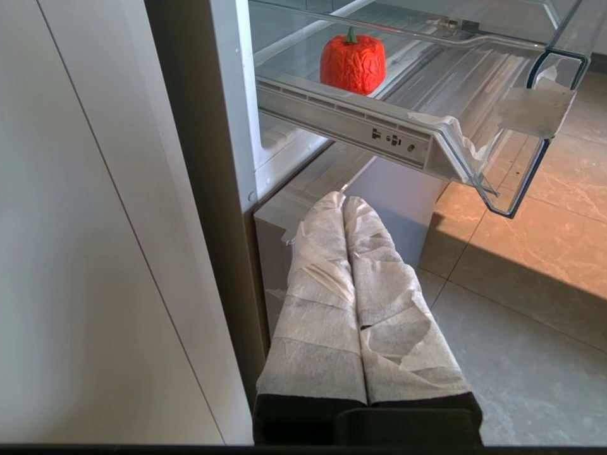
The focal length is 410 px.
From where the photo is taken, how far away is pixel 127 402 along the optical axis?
43.4 cm

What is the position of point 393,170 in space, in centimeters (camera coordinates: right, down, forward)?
(12.6, -8.1, 59.3)

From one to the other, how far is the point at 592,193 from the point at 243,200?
1.689 meters

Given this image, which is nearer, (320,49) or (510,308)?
(320,49)

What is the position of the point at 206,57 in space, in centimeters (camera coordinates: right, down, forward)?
(-7.5, -13.1, 32.1)

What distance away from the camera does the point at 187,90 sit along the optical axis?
348 millimetres

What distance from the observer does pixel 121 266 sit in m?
0.349

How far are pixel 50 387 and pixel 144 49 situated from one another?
27.6 centimetres

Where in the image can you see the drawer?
(490, 146)

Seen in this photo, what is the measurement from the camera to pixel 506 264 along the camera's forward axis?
1389 mm

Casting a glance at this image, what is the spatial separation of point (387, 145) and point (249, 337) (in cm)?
36.6

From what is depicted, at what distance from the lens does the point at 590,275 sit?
1.357 metres

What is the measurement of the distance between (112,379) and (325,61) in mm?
402

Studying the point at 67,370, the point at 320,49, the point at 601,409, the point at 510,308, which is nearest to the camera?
the point at 67,370

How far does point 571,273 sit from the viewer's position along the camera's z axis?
1.365 m

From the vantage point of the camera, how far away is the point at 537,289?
1.322m

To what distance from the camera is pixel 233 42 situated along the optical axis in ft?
1.070

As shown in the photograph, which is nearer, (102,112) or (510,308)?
(102,112)
